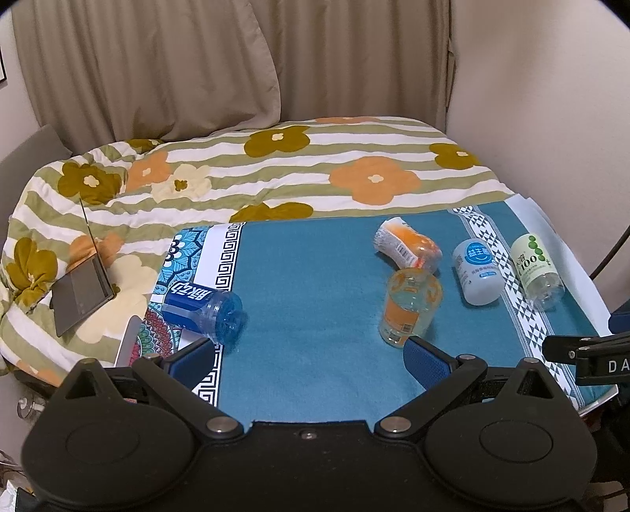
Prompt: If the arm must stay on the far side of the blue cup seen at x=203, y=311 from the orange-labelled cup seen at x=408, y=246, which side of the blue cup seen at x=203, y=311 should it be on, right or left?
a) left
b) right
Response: a

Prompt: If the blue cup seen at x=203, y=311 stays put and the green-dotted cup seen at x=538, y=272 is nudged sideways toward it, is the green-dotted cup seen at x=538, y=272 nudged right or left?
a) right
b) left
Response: b

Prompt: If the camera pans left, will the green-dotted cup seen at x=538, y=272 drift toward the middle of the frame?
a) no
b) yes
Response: a

